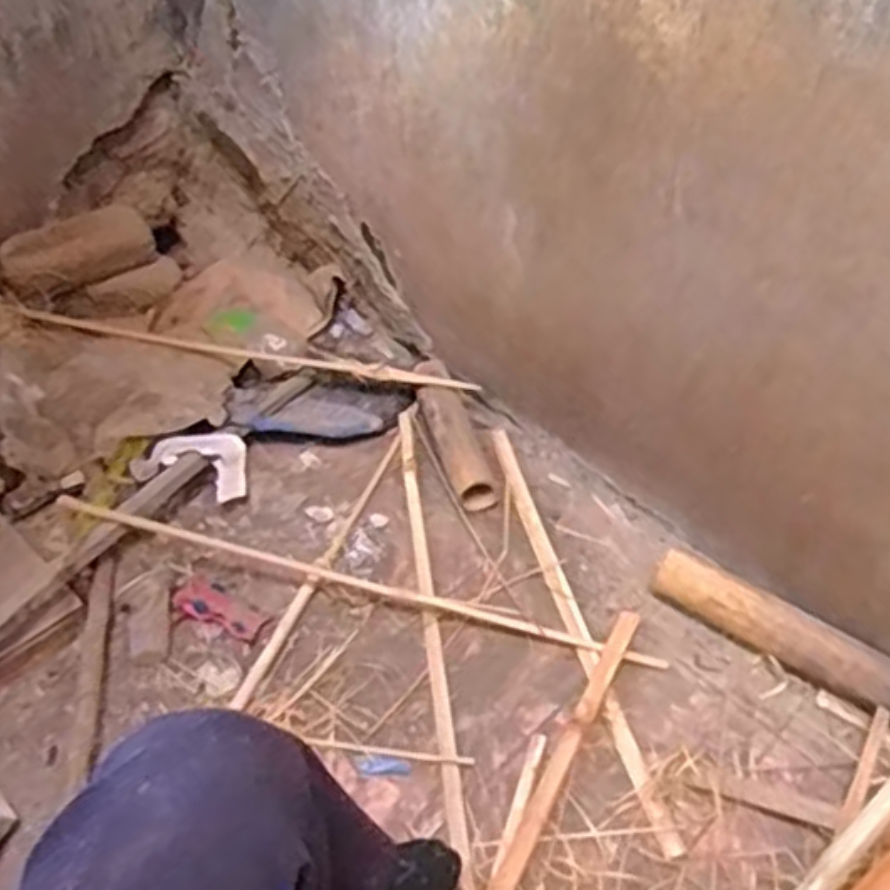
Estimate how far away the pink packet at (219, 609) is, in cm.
116.0
